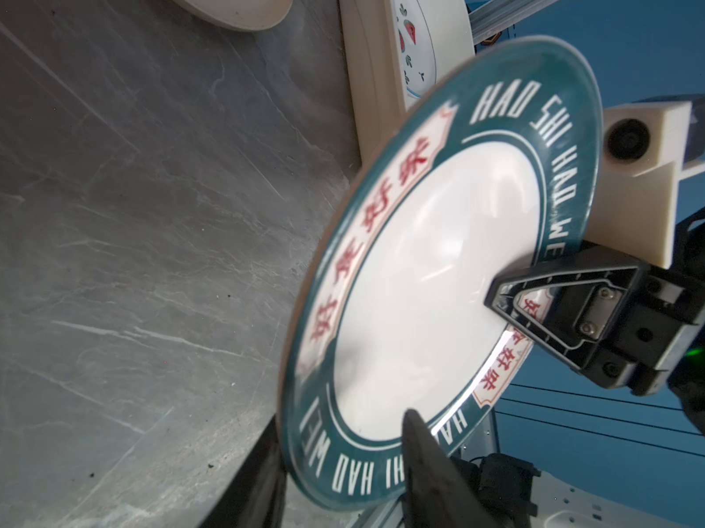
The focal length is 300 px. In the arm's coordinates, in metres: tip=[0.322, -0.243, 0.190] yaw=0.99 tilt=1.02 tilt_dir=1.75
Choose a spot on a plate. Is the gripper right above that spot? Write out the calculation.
Plate: pixel (470, 200)
Going straight down, the gripper lands at: (338, 428)
Error right in the picture ≈ 0.038 m
Error up in the picture ≈ 0.074 m
Picture right, in the arm's axes = (cos(yaw), sin(yaw)) = (cos(0.99), sin(0.99)) = (0.549, 0.836)
Picture up, in the arm's axes = (-sin(yaw), cos(yaw)) = (-0.836, 0.549)
Move = error right * picture right + error up * picture up = 0.038 * (0.549, 0.836) + 0.074 * (-0.836, 0.549) = (-0.041, 0.072) m
New position = tip + move = (0.322, -0.243) + (-0.041, 0.072) = (0.281, -0.171) m
Distance to move = sqrt((-0.041)^2 + 0.072^2) = 0.083 m
Lined up (within 0.02 m)? 0.083 >= 0.02, so no
